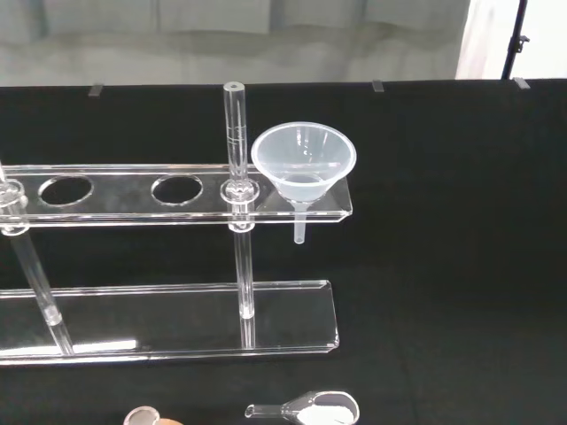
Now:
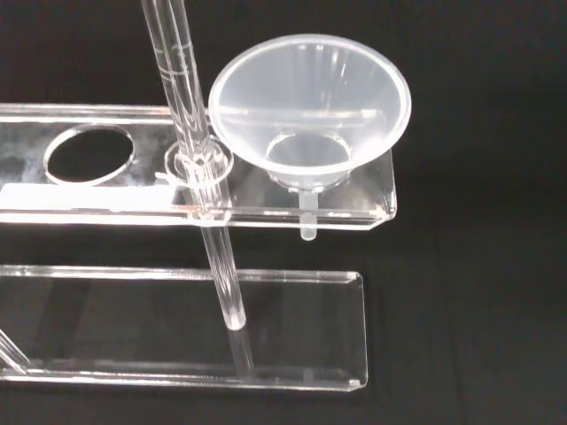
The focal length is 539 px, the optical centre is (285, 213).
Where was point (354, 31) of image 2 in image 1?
hidden
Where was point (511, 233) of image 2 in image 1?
[427, 254]
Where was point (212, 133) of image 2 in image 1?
[251, 172]
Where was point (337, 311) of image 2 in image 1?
[315, 305]
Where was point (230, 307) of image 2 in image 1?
[245, 301]
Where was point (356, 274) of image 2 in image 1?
[326, 281]
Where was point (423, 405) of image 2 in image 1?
[374, 357]
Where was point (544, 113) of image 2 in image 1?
[446, 180]
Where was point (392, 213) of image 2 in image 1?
[350, 211]
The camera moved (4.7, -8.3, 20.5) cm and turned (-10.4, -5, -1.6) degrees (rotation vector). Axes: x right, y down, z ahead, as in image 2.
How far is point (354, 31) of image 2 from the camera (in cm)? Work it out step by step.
Match in image 1: hidden, so can't triangulate
Depth ≈ 66.3 cm
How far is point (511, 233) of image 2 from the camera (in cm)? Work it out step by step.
Match in image 1: (427, 254)
Lens distortion: small
With the camera's turn undone = (427, 254) rotated by (10.4, 5, 1.6) degrees = (479, 160)
Disparity in y = 160 - 233 = -73 px
Pixels from centre = 160 - 213 = -53 px
Depth = (focal length * move down - pixels from centre * move ahead) / disparity = (539 * (-8.3) - (-53) * 20.5) / (-73) = (-4473.7 - (-1086.5)) / (-73) = -3387.2 / (-73) = 46.4 cm
